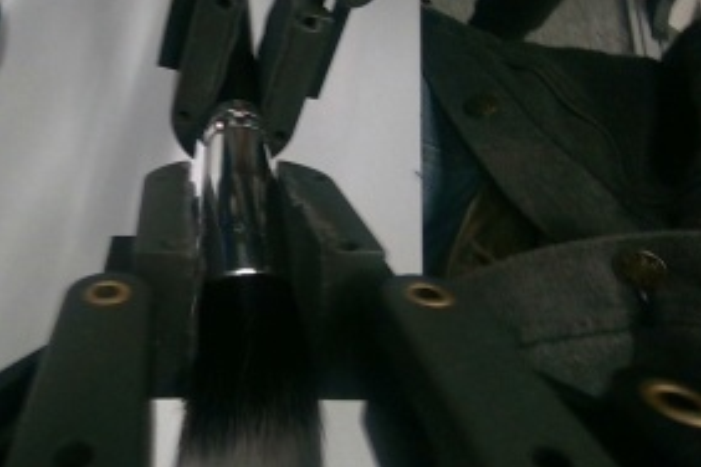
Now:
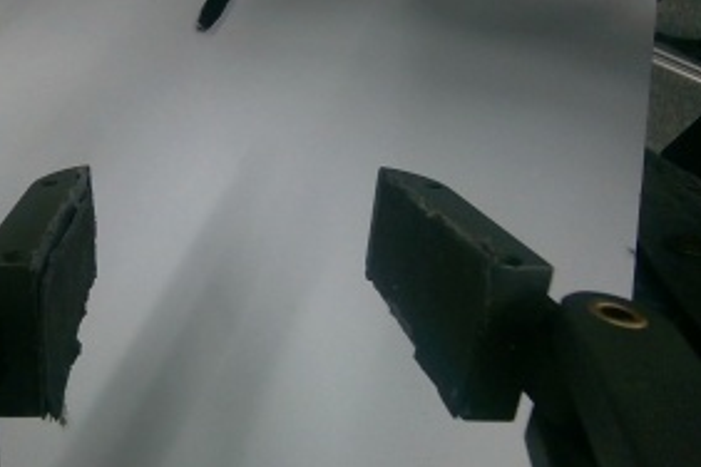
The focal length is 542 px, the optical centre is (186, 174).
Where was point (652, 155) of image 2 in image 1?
[457, 28]
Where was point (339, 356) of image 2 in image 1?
hidden
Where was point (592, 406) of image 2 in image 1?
on the gripper
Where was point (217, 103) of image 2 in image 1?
[12, 142]
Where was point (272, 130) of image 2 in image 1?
[74, 154]
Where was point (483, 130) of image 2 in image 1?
hidden
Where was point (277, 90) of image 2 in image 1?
[70, 109]
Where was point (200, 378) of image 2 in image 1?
hidden
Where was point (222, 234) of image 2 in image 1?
[48, 280]
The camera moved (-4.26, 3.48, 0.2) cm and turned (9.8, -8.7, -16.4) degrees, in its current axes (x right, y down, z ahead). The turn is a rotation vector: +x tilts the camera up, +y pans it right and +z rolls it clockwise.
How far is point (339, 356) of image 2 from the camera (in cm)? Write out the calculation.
Match in image 1: hidden, so can't triangulate
Depth by eye: about 15.9 cm
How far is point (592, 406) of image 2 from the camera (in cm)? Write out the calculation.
Match in image 1: it moves with the camera, so can't triangulate
Depth by eye: about 5.5 cm
